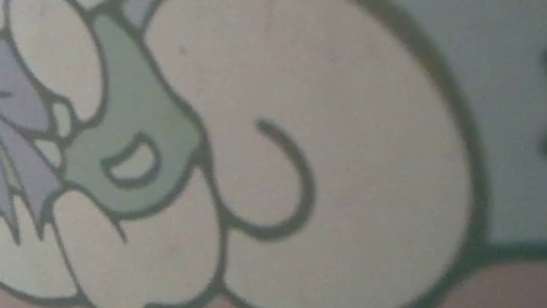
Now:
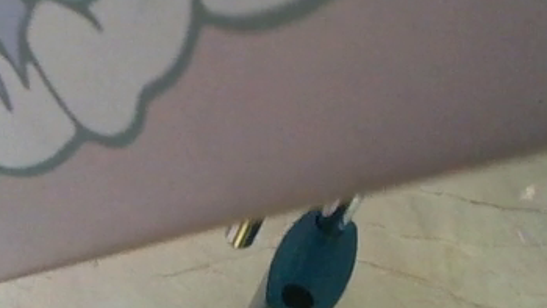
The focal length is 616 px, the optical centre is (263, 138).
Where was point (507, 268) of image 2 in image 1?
out of view
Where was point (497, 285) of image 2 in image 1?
out of view
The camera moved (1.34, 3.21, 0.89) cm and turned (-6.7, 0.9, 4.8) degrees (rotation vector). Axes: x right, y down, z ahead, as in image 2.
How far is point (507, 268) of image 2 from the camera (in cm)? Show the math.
Same point in image 1: out of view, so can't triangulate
Depth ≈ 11.9 cm
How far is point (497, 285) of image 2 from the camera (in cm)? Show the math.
Same point in image 1: out of view, so can't triangulate
Depth ≈ 12.2 cm
